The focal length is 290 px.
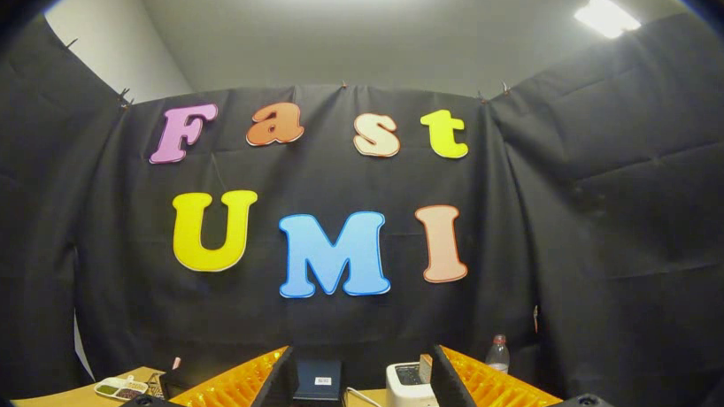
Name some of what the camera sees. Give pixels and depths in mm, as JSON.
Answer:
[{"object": "white pop-up toaster", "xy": [416, 404], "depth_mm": 356}]

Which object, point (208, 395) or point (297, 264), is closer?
point (208, 395)

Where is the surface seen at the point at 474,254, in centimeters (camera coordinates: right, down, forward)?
(38.4, 19.2, 90.2)

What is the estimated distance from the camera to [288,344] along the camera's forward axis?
2.354ft

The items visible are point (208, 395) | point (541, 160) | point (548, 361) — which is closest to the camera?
point (208, 395)

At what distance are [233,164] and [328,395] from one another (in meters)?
0.86

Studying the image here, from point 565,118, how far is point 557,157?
161 mm

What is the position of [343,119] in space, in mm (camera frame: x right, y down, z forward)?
(-71, -371, 1055)

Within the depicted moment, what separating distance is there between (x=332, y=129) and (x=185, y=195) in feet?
1.96

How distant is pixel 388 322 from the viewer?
786mm

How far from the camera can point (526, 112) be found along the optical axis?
0.89m

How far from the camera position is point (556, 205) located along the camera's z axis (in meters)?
0.72

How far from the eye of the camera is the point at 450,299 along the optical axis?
2.751ft

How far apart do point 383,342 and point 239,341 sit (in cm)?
44.2

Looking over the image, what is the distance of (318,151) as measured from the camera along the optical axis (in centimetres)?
98.3

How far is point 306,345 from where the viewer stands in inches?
28.55

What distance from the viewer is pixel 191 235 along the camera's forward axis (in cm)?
80.2

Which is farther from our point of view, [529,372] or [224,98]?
[224,98]
